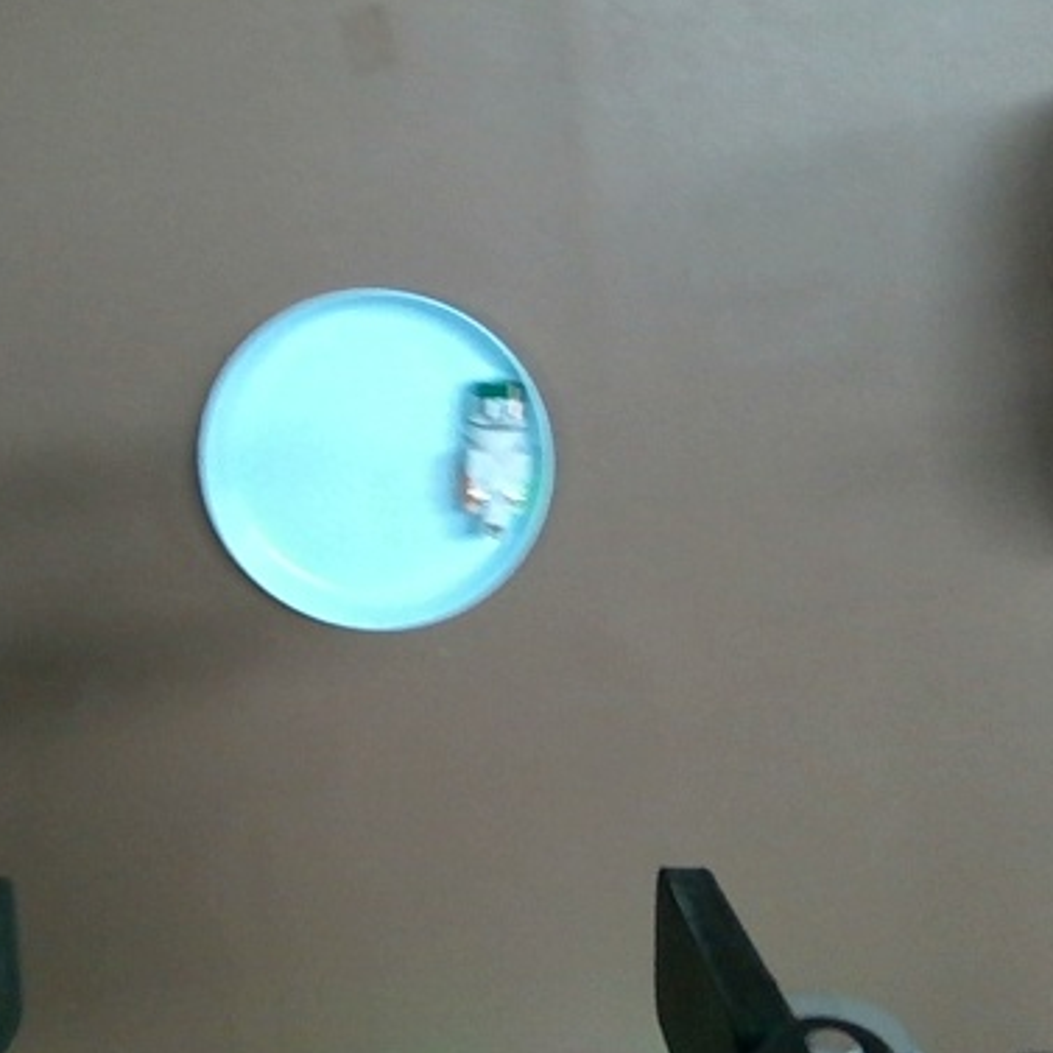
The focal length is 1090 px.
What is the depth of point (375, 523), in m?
0.59
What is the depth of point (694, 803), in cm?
64.0
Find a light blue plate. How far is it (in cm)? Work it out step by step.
Position in the image: (330, 451)
Opposite edges: (199, 460), (551, 460)
Size in pixels = 551 - 199 = 352 px
Real size: about 18.7 cm
Depth = focal length * real size / size in pixels = 1090 * 18.7 / 352 = 57.9 cm
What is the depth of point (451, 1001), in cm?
67.6
